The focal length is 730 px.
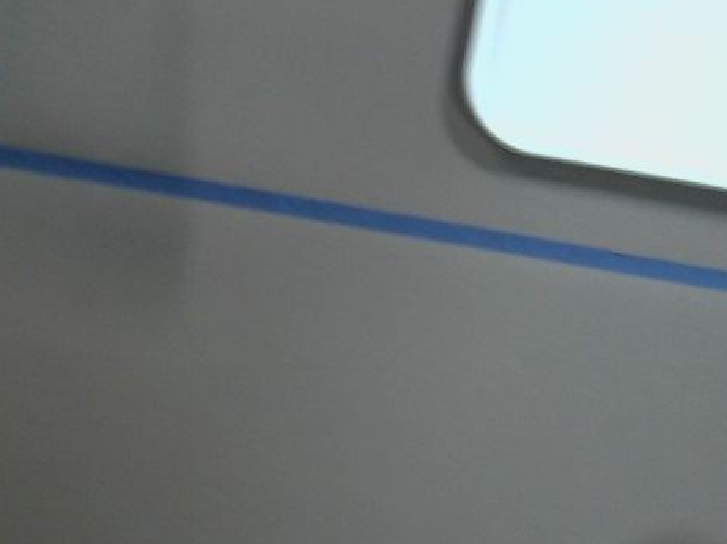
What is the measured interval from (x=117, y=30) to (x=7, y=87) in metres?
0.05

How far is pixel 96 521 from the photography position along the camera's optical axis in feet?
1.03

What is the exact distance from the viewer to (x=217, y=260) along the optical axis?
12.91 inches

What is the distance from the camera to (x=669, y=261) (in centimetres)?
34.9

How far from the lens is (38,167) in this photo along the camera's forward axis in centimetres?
32.0

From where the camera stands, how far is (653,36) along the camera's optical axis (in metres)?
0.35

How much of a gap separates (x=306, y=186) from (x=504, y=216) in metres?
0.09

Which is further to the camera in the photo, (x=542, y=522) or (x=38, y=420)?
(x=542, y=522)

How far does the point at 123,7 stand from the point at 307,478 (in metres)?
0.23

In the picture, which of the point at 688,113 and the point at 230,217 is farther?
the point at 688,113

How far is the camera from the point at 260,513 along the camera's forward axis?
0.33m

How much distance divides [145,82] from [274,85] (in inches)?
2.26

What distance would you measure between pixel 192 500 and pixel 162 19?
0.22 m

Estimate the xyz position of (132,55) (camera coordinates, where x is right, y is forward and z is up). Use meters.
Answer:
(-0.103, 0.328, 0.096)

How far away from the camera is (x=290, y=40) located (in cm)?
33.7

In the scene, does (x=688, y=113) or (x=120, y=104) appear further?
(x=688, y=113)

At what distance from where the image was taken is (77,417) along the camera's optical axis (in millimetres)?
317

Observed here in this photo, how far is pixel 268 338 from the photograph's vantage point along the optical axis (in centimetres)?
32.9

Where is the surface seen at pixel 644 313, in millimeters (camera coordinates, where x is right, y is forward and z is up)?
(132, 349, -20)

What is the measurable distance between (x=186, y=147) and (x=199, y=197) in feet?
0.08

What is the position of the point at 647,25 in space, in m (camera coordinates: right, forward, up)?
(0.131, 0.350, 0.113)
